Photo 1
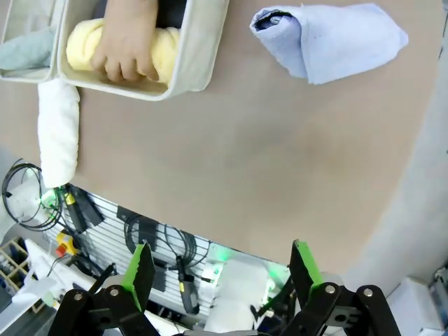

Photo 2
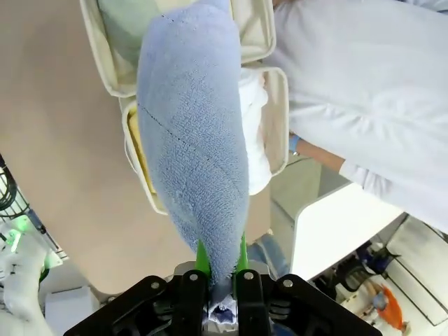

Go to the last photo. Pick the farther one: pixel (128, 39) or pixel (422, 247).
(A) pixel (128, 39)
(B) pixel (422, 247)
(B)
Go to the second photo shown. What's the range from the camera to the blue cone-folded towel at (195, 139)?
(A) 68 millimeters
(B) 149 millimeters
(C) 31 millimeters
(B)
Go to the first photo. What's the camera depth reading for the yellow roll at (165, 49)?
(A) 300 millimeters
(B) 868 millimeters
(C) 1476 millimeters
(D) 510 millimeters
(A)
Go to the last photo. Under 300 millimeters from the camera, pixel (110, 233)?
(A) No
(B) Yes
(A)
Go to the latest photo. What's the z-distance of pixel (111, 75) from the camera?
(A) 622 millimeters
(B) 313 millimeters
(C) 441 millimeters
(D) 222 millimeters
(B)
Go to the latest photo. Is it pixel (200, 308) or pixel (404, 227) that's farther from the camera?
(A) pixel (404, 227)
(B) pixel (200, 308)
(A)
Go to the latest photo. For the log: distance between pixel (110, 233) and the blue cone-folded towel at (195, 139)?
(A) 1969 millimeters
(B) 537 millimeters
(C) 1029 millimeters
(B)
